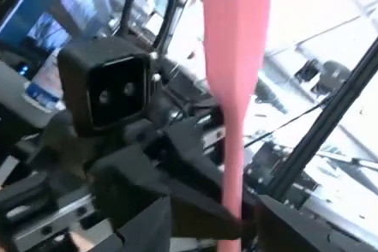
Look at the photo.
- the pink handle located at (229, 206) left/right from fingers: Right by 1.2 centimetres.
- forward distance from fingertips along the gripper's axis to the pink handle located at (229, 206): 2.2 centimetres.
